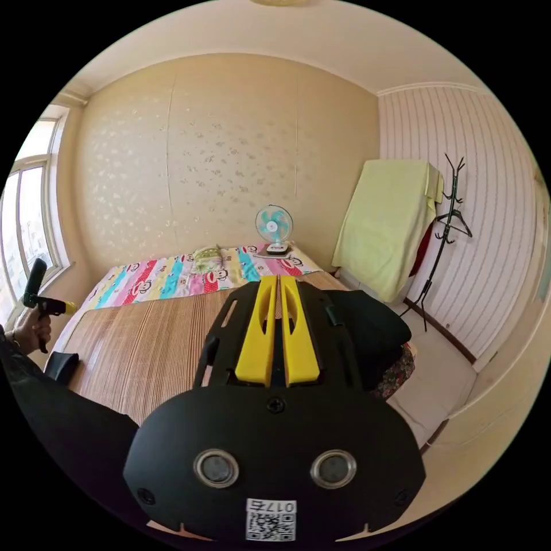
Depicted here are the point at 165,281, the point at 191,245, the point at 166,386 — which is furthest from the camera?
the point at 191,245

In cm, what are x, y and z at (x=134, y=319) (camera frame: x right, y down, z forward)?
(-87.8, 23.8, 75.1)

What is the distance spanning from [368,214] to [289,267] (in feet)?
3.806

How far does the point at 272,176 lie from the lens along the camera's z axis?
1.461 metres

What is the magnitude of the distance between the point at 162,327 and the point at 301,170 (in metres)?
1.879

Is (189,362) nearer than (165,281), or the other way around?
(189,362)

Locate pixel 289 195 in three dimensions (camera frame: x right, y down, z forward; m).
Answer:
(0.164, -0.938, 1.606)

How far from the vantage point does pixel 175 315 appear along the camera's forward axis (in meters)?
0.828

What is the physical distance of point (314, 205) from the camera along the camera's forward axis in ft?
5.687

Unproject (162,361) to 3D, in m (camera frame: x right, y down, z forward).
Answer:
(-0.510, 0.365, 0.564)

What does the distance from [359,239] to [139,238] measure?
97.59 inches

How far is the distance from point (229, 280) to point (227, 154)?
1.235m

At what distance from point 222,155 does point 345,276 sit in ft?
6.713

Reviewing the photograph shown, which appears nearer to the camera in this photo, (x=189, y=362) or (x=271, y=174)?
(x=189, y=362)

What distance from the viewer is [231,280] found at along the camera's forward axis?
115.4 centimetres

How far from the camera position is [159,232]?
1385mm

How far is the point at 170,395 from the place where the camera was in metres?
0.445

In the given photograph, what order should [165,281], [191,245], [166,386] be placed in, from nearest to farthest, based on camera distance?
[166,386], [165,281], [191,245]

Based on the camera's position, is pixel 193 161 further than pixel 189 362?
Yes

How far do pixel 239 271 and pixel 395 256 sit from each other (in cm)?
149.3

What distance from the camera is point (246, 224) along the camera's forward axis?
1.641 meters

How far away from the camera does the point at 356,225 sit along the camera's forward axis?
1686 millimetres

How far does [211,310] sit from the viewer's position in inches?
34.68
